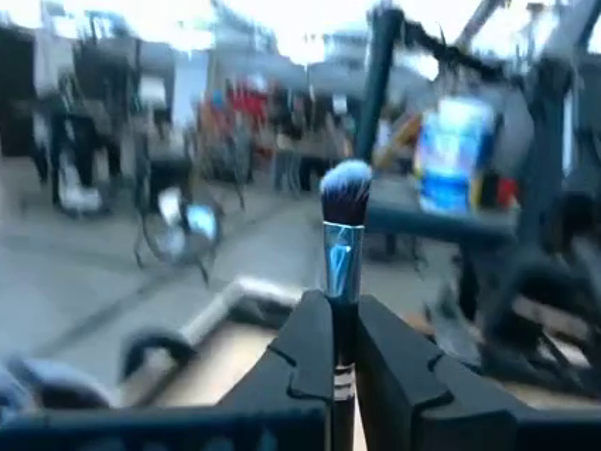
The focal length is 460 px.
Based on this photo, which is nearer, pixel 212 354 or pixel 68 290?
pixel 212 354

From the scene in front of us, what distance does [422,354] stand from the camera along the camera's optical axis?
7.4 centimetres

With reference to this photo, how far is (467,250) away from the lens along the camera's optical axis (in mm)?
840

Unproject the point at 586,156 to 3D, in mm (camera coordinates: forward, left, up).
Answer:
(401, -253, 61)

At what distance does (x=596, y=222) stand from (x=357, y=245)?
30.2cm

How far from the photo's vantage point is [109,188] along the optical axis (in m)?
4.06

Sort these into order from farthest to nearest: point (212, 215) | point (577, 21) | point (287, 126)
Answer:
point (287, 126) → point (212, 215) → point (577, 21)

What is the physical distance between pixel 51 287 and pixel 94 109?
1812 mm

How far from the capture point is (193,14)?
14.748 feet

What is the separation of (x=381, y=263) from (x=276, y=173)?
74.56 inches

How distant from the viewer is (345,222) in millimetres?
96

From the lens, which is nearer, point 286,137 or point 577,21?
point 577,21

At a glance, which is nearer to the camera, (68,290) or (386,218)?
(386,218)

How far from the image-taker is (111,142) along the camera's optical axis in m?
3.95

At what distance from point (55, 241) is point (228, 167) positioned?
208.5cm

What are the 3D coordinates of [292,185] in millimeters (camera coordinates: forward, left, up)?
(5230, 93, 448)

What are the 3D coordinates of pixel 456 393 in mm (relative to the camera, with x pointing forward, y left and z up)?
(62, -21, -23)

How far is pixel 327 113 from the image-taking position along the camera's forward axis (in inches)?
200.86

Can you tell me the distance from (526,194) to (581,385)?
0.25m

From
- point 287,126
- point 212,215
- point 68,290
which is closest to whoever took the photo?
point 68,290

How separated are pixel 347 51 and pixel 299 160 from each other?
1.28 meters

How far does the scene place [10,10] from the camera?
12.899ft

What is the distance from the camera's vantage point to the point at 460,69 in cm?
106.7
